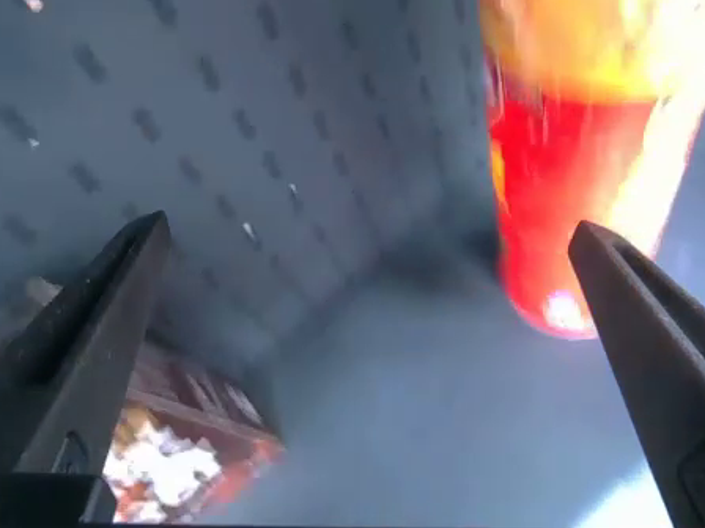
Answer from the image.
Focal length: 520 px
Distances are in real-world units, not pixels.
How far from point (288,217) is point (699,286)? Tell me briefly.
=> Approximately 0.198 metres.
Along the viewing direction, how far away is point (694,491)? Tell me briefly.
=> Roughly 0.083 metres from the viewpoint.
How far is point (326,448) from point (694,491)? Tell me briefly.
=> I get 0.193 metres.
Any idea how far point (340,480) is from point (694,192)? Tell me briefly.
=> Roughly 0.235 metres in a straight line.
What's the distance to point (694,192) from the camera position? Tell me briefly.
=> About 0.276 metres.
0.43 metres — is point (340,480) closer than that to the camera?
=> Yes.
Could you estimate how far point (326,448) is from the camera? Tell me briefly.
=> Roughly 0.255 metres.
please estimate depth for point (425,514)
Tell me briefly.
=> That's 0.232 metres.
